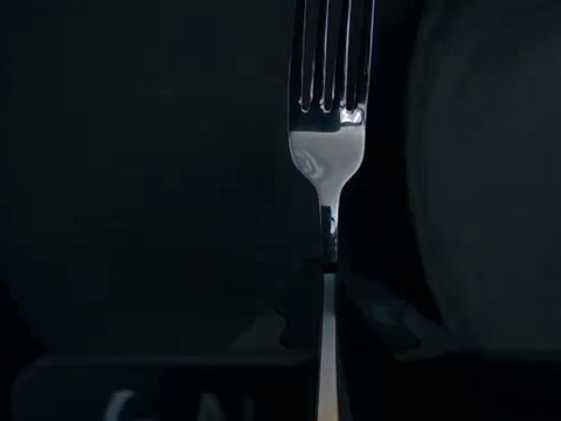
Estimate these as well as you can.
farther of the point at 240,242 and the point at 319,123 ... The point at 240,242.
farther of the point at 191,147 and the fork near 327,129 ... The point at 191,147.
farther of the point at 559,332 and the point at 44,269 ... The point at 559,332.
camera depth of the point at 493,261 ... 6.7 inches.
the point at 500,55 observed depth ... 6.5 inches.
